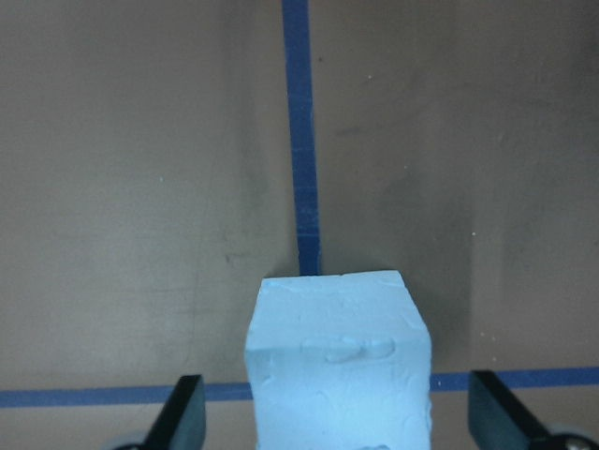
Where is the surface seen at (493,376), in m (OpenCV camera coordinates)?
(0.061, 0.050, 0.139)

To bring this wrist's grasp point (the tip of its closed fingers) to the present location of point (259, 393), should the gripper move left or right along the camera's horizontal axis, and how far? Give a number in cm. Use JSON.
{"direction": "left", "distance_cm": 2.6}

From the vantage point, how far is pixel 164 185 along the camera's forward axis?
0.607ft

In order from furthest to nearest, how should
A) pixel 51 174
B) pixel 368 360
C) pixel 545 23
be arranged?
pixel 51 174
pixel 545 23
pixel 368 360

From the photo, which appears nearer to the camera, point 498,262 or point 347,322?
point 347,322

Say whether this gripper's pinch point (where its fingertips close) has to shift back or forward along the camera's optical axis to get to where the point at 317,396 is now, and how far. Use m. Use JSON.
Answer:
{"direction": "back", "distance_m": 0.018}

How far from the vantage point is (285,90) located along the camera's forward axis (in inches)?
6.83

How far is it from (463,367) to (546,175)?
9.5 cm

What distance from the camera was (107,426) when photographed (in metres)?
0.218

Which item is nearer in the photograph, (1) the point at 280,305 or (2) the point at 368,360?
(2) the point at 368,360

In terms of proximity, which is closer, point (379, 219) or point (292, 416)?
point (292, 416)

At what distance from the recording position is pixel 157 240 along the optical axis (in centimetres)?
19.1

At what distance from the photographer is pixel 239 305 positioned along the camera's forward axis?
0.652 ft

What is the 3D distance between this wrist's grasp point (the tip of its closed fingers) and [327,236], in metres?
0.061

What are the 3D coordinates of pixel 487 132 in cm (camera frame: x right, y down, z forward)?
(7.4, -3.6, 17.6)

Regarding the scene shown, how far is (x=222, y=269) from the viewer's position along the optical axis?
0.194 metres

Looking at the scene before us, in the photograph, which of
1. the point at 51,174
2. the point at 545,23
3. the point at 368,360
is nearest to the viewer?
the point at 368,360

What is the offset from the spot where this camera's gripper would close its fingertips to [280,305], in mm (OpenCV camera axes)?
(-20, -28, 5)

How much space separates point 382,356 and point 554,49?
0.135 metres

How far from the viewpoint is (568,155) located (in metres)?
0.177

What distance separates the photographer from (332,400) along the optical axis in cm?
14.2

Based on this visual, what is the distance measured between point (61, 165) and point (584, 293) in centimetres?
23.6

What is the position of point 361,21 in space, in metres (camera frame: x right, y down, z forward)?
(0.022, -0.077, 0.166)

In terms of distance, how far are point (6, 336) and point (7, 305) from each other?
0.055ft

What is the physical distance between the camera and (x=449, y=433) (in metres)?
0.214

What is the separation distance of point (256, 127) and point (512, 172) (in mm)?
108

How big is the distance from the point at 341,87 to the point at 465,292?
0.344 feet
